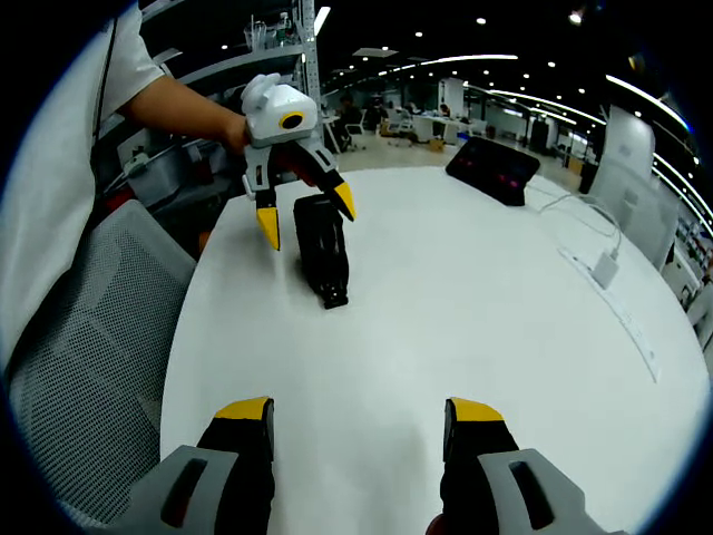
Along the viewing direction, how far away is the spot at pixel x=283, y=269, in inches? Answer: Roughly 11.4 inches from the viewpoint.
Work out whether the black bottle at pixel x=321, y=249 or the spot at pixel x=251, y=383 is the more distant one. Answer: The black bottle at pixel x=321, y=249 is further away.
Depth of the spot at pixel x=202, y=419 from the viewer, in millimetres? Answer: It's 142 millimetres away.
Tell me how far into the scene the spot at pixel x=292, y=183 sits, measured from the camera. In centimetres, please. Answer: Estimated at 54.6 centimetres.
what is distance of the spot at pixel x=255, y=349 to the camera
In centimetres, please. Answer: Close to 19.9 centimetres.
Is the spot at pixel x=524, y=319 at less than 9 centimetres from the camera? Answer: nope
